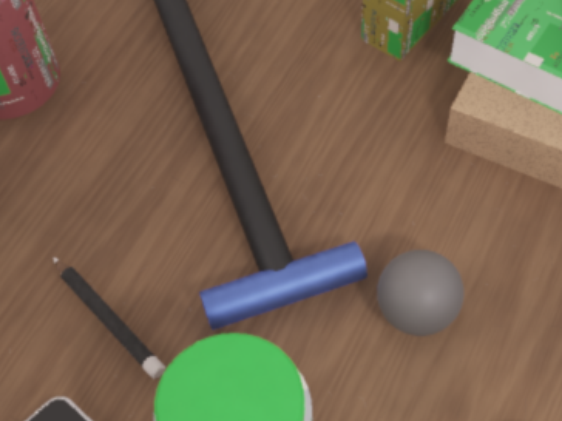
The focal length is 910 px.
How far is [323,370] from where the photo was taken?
59.6cm

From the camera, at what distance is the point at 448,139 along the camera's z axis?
68.3 cm

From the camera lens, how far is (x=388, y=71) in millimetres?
729

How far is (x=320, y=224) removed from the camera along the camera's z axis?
0.656 m

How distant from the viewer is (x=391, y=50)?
730mm

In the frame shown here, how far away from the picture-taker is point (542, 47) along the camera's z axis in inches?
24.96

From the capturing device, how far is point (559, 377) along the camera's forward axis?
0.584 meters

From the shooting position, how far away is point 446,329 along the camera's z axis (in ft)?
1.991
